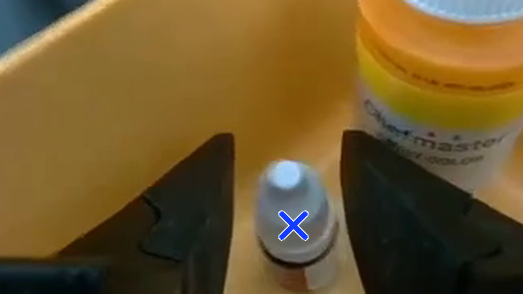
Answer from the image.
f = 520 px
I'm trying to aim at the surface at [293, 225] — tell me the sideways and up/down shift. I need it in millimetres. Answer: 0 mm right / 11 mm down.
